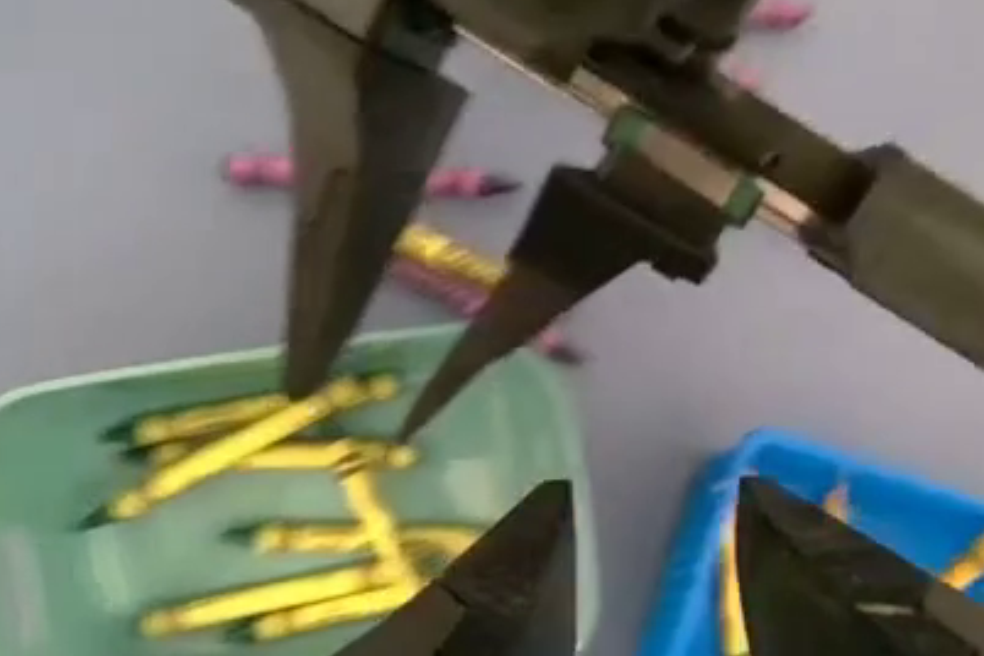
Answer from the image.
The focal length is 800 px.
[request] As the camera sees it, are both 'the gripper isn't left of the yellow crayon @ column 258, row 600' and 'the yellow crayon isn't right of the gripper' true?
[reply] yes
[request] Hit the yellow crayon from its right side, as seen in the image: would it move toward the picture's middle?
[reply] no
